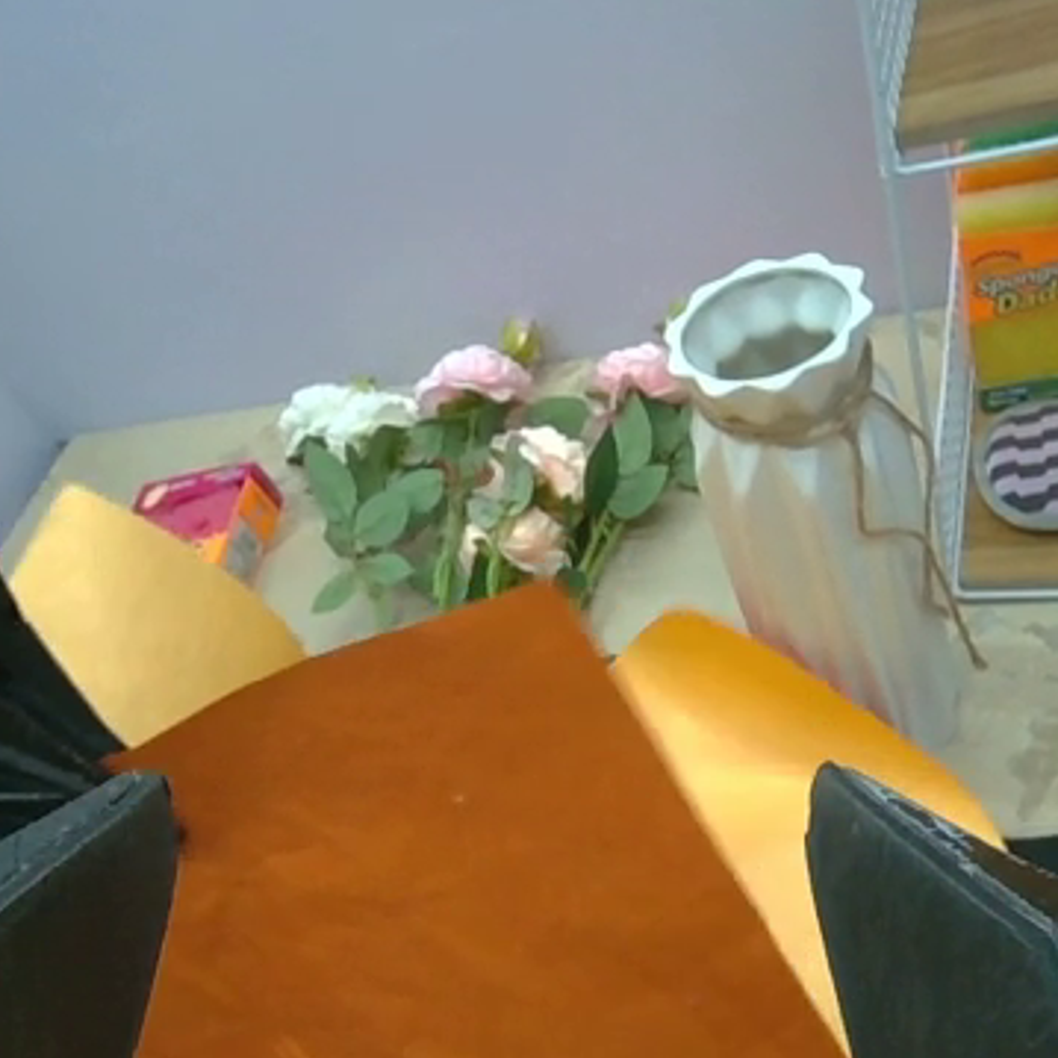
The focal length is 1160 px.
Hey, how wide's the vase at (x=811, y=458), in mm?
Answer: ~79 mm
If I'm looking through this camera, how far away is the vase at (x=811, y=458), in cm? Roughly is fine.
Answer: ~39 cm
